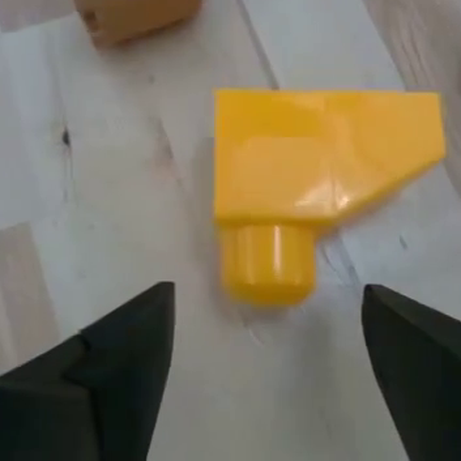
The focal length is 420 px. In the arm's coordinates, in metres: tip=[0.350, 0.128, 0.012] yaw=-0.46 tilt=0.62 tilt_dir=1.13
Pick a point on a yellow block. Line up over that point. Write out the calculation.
Yellow block: pixel (315, 156)
Spot straight below the gripper: (270, 299)
Gap right in the picture ≈ 0.012 m
Gap up in the picture ≈ 0.037 m
Picture right, in the arm's axes = (cos(yaw), sin(yaw)) = (cos(-0.46), sin(-0.46)) = (0.896, -0.444)
Picture up, in the arm's axes = (-sin(yaw), cos(yaw)) = (0.444, 0.896)
Move = gap right × picture right + gap up × picture up = 0.012 × (0.896, -0.444) + 0.037 × (0.444, 0.896) = (0.027, 0.028) m
Target = tip + move = (0.350, 0.128) + (0.027, 0.028) = (0.377, 0.156) m
Length of the move = √(0.027² + 0.028²) = 0.039 m
Lined up before moving (within 0.02 m)? 0.039 ≥ 0.02, so no
